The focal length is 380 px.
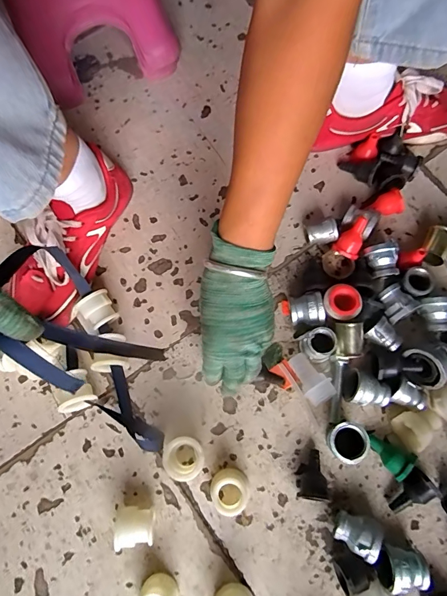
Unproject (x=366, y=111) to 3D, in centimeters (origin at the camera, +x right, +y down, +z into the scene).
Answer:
(18.0, -23.4, 48.0)

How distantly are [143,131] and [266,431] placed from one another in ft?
1.49

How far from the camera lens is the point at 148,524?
390mm

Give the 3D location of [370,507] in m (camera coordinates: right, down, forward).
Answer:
(0.161, 0.230, 0.417)

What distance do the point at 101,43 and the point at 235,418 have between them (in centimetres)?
61.4

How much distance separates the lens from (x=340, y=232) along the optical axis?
481mm

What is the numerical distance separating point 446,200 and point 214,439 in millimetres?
442

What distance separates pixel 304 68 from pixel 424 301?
30.8 centimetres

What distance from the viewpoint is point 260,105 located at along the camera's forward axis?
28.8 cm

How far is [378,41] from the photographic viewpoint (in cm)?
38.9

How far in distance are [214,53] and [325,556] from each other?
704 mm

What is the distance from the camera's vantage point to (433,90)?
1.547 feet

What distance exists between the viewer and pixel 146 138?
22.07 inches

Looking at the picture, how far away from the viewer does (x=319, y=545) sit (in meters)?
0.41

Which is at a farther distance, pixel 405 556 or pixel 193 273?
pixel 193 273

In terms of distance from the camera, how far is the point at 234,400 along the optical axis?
0.45m

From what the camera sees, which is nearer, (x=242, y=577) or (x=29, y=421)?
(x=242, y=577)

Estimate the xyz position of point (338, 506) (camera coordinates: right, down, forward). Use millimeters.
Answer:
(126, 227, 415)

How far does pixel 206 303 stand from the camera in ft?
1.22

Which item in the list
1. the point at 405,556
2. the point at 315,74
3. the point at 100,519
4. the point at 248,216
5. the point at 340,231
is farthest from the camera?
the point at 340,231

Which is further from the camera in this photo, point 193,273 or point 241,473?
point 193,273

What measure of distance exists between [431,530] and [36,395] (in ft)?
1.54

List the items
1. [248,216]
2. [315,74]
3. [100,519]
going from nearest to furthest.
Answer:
[315,74] → [248,216] → [100,519]
